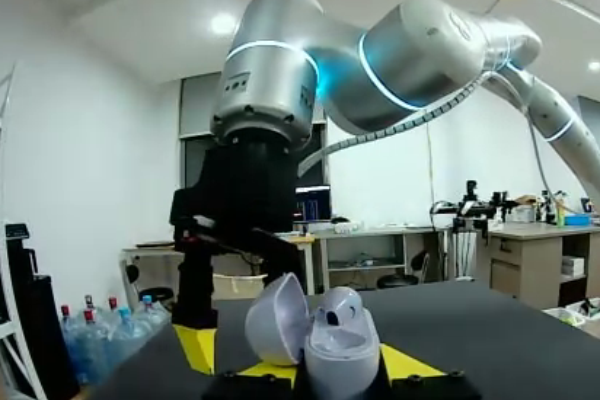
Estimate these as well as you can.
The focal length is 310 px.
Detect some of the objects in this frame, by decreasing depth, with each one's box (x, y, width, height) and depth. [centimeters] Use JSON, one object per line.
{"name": "computer monitor", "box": [294, 185, 38, 38], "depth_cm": 273.6}
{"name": "clear plastic water bottle", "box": [143, 295, 27, 38], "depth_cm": 154.9}
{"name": "clear plastic water bottle", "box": [100, 297, 21, 36], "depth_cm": 137.6}
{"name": "clear plastic water bottle", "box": [108, 307, 43, 62], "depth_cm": 130.5}
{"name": "clear plastic water bottle", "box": [80, 308, 29, 76], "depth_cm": 120.5}

